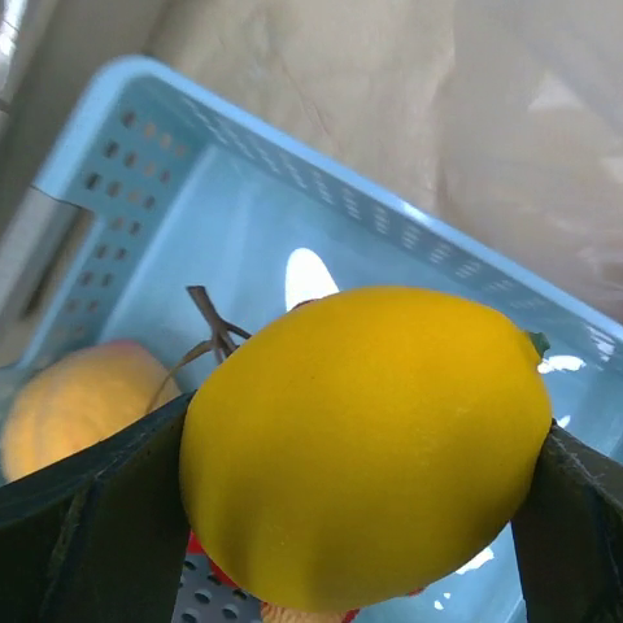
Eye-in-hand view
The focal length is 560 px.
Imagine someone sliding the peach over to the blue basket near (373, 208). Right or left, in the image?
right
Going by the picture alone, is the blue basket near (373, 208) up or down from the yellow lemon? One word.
up
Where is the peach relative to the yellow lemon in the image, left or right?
left
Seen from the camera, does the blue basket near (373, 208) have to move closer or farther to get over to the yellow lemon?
closer
